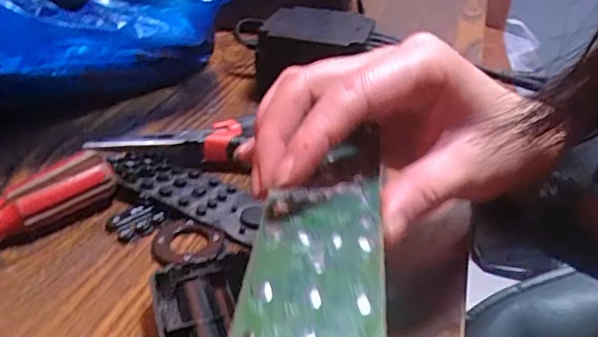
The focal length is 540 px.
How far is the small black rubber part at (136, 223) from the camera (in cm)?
26.6
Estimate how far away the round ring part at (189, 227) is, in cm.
25.5
